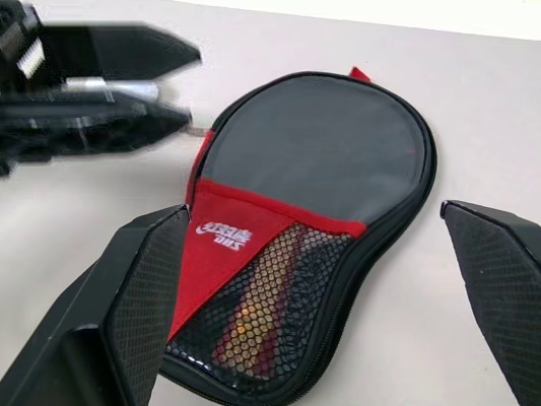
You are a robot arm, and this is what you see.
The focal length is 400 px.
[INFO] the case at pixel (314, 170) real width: 13.7cm.
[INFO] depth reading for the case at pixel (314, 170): 29.9cm.
